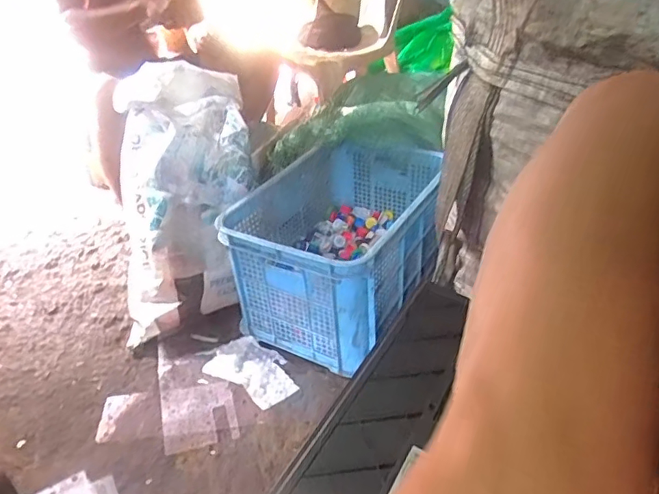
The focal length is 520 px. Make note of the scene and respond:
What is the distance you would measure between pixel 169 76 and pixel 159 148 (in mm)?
176

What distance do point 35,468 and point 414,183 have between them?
103.0cm

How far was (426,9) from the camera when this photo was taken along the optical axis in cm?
263.7

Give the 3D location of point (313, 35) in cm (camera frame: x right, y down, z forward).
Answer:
(-5.7, -73.4, 181.9)

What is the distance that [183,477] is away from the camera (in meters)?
0.953

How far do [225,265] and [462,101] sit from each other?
0.668 meters

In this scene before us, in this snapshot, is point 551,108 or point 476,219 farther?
point 476,219

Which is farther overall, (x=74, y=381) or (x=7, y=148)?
(x=7, y=148)

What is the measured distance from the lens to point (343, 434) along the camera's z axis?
1.392 feet

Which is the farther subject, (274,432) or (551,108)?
(274,432)

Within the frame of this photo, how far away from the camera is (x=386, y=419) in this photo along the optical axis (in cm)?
43.8

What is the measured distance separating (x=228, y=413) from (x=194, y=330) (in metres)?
0.251

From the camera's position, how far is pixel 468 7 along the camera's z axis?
0.772 metres

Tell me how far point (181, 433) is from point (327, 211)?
2.296 feet

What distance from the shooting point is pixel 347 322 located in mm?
1024

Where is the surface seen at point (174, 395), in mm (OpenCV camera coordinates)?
(-322, 309, 1098)

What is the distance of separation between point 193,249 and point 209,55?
0.665 m

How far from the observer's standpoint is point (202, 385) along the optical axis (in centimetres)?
111.9

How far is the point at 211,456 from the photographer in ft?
3.234

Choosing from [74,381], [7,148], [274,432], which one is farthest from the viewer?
[7,148]

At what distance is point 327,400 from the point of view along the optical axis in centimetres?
107.2

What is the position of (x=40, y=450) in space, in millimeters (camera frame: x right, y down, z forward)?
(-548, 385, 999)

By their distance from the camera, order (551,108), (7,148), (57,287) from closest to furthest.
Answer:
(551,108)
(57,287)
(7,148)
